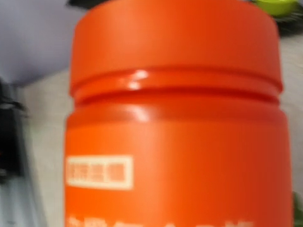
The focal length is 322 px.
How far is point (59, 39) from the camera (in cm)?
71.0
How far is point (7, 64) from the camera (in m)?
0.685
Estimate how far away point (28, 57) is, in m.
0.699
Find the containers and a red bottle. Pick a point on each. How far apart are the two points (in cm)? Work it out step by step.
Containers: pixel (251, 187), depth: about 5.1 cm
Red bottle: pixel (176, 137), depth: about 4.9 cm
Offset in the image plane: about 1.5 cm
Depth offset = 5.1 - 4.9 = 0.2 cm
Straight-line distance = sqrt(offset in the image plane^2 + depth offset^2) = sqrt(1.5^2 + 0.2^2) = 1.5 cm
